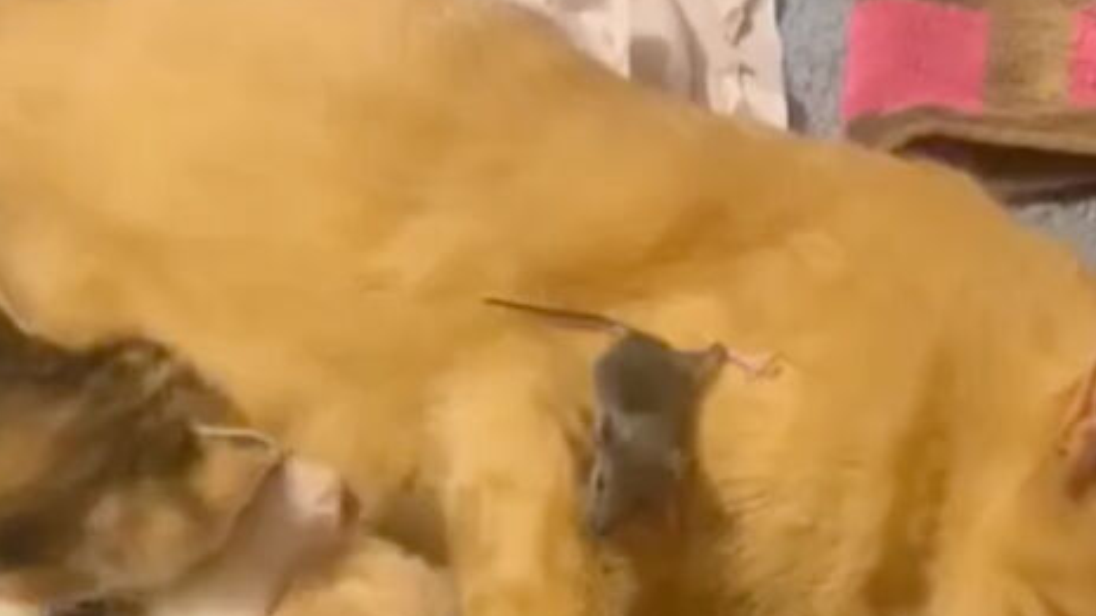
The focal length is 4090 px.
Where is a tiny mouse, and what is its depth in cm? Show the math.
Pixel: (641, 416)
Edges: (638, 518), (643, 333)
Span in pixels = √((643 - 638)² + (518 - 333)²) = 185 px
Real span ≈ 5.0 cm
Depth = focal length × real span / span in pixels = 4090 × 5.0 / 185 = 110.5 cm
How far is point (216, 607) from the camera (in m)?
1.112
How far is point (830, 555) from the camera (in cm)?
110.5
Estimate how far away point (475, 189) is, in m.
1.139
